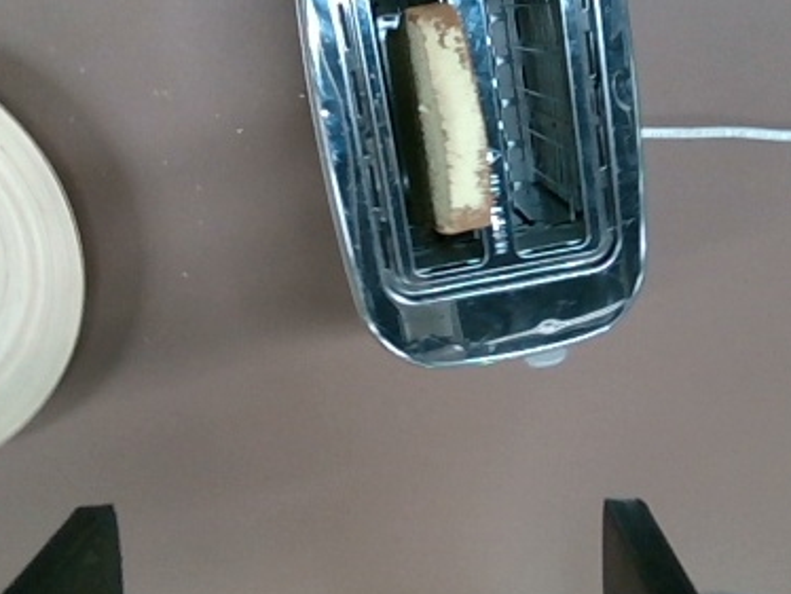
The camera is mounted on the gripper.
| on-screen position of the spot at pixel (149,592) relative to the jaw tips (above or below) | below |
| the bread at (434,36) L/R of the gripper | right |
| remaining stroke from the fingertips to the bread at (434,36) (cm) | 19.6 |
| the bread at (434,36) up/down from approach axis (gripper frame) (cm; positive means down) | -11.5 |
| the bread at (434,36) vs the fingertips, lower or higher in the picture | higher |
